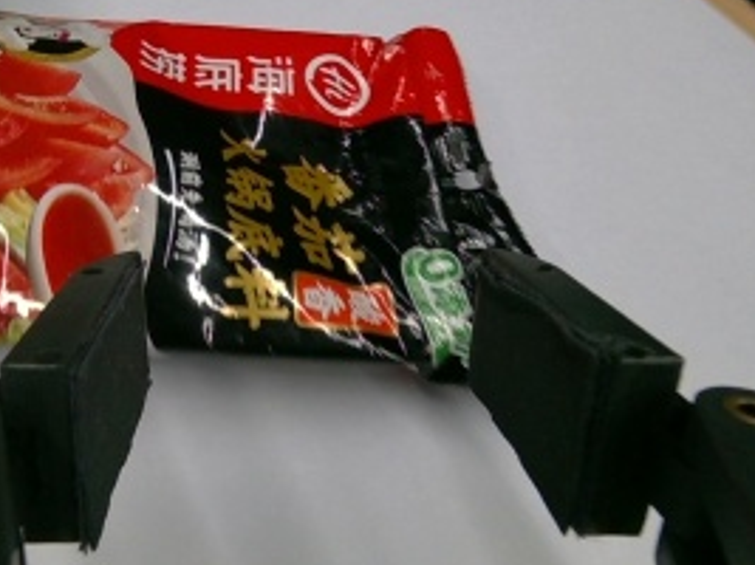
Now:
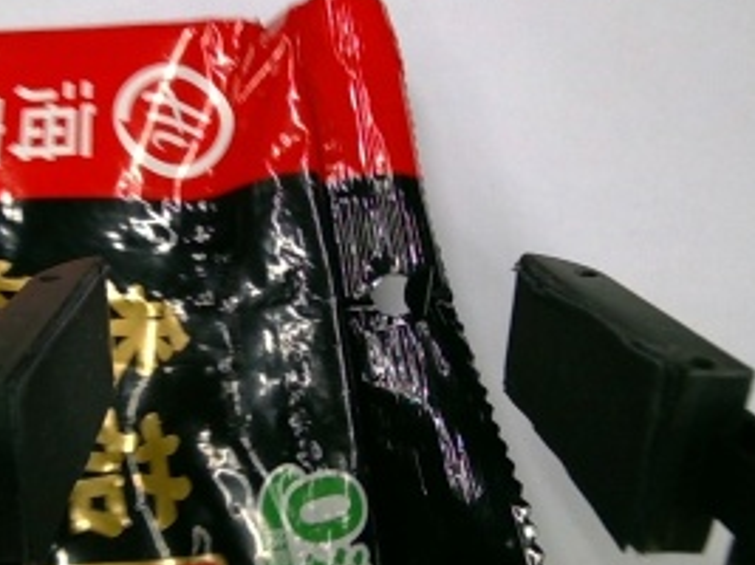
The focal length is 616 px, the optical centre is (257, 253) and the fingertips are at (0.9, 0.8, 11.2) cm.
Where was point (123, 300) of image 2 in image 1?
[315, 170]
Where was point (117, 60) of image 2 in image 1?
[304, 49]
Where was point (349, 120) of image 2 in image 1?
[435, 95]
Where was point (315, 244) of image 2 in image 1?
[420, 152]
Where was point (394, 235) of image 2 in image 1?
[462, 153]
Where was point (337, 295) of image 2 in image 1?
[436, 178]
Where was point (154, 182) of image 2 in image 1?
[327, 114]
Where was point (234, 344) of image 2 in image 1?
[378, 196]
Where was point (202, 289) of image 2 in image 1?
[359, 170]
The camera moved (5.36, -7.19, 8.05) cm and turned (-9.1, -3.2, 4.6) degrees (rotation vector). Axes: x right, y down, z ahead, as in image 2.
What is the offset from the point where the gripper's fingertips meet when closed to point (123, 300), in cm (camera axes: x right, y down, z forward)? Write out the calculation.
Same point in image 1: (315, 170)
Lens distortion: small
Corrected for the turn = (315, 170) rotated by (9.1, 3.2, -4.6) degrees = (341, 60)
Parallax in y = 60 − 300 = -240 px
Pixels from centre = 60 − 253 = -193 px
Depth = (focal length × move down − pixels from centre × move ahead) ÷ parallax = (616 × (-7.19) − (-193) × 8.05) ÷ (-240) = (-4429.04 − (-1553.65)) ÷ (-240) = -2875.39 ÷ (-240) = 12.0 cm
Right of the camera = (x − centre x) × depth ÷ focal length = (123 − 257) × 12.0 ÷ 616 = -2.6 cm
Down from the camera = (y − centre y) × depth ÷ focal length = (300 − 253) × 12.0 ÷ 616 = 0.9 cm
Offset = (right, down, depth) − fingertips = (-2.6, 0.9, 12.0) − (0.9, 0.8, 11.2) = (-3.5, 0.1, 0.8) cm
Between the fingers? maybe
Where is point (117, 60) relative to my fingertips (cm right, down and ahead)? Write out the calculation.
Same point in image 1: (304, 49)
Lens distortion: small
Corrected for the turn = (304, 49) rotated by (9.1, 3.2, -4.6) degrees = (321, -73)
Parallax in x = 321 − 117 = 204 px
Pixels from centre = 321 − 257 = 64 px
Depth = (focal length × move right − pixels from centre × move ahead) ÷ parallax = (616 × 5.36 − 64 × 8.05) ÷ 204 = (3301.76 − 515.2) ÷ 204 = 2786.56 ÷ 204 = 13.7 cm
Right of the camera = (x − centre x) × depth ÷ focal length = (117 − 257) × 13.7 ÷ 616 = -3.1 cm
Down from the camera = (y − centre y) × depth ÷ focal length = (60 − 253) × 13.7 ÷ 616 = -4.3 cm
Offset = (right, down, depth) − fingertips = (-3.1, -4.3, 13.7) − (0.9, 0.8, 11.2) = (-4.0, -5.1, 2.5) cm
Between the fingers? no
